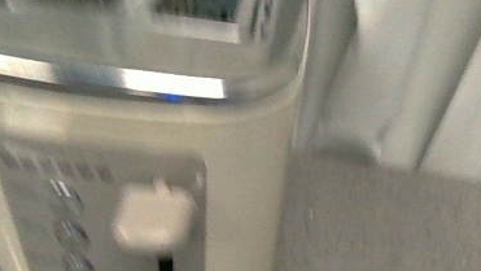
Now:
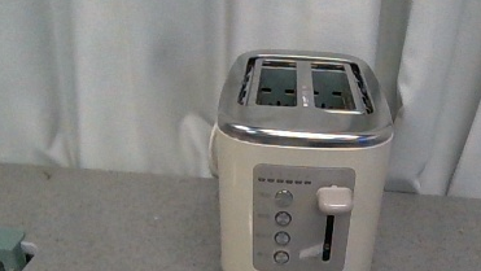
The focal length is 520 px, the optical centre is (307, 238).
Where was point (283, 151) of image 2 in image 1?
[38, 105]
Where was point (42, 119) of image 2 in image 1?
out of view
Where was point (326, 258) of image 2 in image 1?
out of view
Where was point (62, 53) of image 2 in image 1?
out of view
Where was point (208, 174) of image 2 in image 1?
hidden
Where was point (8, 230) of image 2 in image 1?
out of view
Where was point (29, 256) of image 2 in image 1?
out of view
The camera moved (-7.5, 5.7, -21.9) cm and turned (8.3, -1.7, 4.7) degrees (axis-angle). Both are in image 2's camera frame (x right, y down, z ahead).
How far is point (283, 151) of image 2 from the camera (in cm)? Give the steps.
In image 1: (38, 105)
Lens distortion: small
Without the rotation = (38, 105) rotated by (-8.3, 1.7, -4.7) degrees = (57, 205)
Shift in x = 57 - 283 = -226 px
Pixels from centre = 57 - 307 = -250 px
Depth = (focal length * move right - pixels from centre * move ahead) / shift = (520 * (-7.5) - (-250) * (-21.9)) / (-226) = (-3900 - 5475) / (-226) = -9375 / (-226) = 41.5 cm
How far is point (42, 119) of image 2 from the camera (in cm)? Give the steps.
In image 1: out of view, so can't triangulate
Estimated depth ≈ 70.3 cm
